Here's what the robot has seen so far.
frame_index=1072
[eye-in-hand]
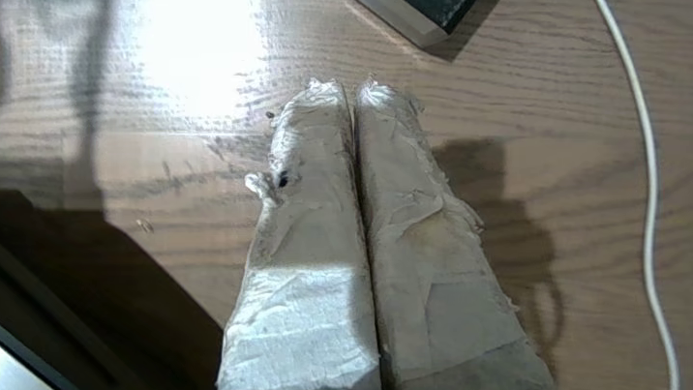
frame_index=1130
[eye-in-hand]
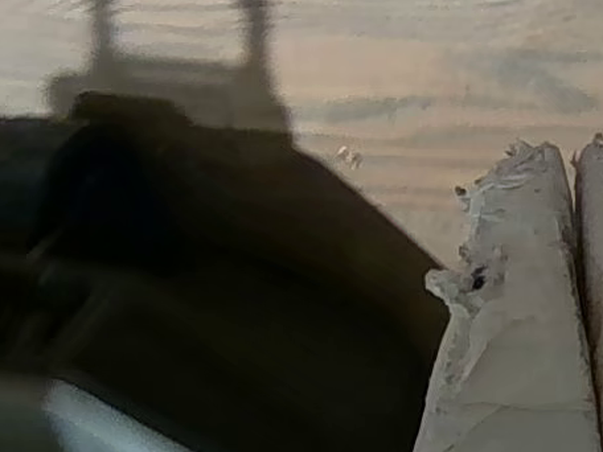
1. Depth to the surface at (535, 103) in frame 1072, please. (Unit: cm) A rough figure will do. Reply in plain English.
59 centimeters or so.
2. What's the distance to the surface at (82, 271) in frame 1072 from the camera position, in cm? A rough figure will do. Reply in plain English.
Roughly 60 centimeters.
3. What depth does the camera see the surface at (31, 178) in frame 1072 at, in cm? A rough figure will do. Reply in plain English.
I'd say 58 centimeters.
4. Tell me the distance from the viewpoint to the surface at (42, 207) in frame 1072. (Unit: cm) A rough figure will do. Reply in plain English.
Somewhere near 58 centimeters.
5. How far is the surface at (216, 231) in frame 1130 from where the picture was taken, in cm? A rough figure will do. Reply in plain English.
Maybe 68 centimeters.
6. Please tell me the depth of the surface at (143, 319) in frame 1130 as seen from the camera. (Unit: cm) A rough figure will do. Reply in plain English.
Estimated at 45 centimeters.
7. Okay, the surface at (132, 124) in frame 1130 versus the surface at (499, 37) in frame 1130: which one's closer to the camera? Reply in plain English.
The surface at (499, 37) in frame 1130, by the look of it.
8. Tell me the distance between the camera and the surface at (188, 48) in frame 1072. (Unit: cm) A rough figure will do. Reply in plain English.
The camera is 57 centimeters from the surface at (188, 48) in frame 1072.
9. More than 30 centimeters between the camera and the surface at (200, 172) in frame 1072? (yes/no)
Yes.
